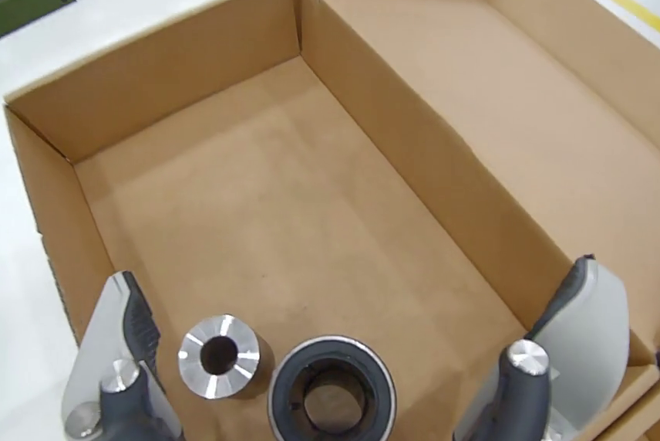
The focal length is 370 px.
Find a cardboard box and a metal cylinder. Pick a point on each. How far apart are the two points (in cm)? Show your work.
Cardboard box: at (388, 148), depth ≈ 26.0 cm
Metal cylinder: at (223, 357), depth ≈ 18.3 cm
Difference across the image ≈ 15.5 cm
Depth difference = 26.0 − 18.3 = 7.7 cm
Total distance = √(difference across the image² + depth difference²) = √(15.5² + 7.7²) = 17.3 cm
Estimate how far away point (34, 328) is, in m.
0.236
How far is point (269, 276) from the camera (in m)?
0.238
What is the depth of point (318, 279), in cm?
23.6
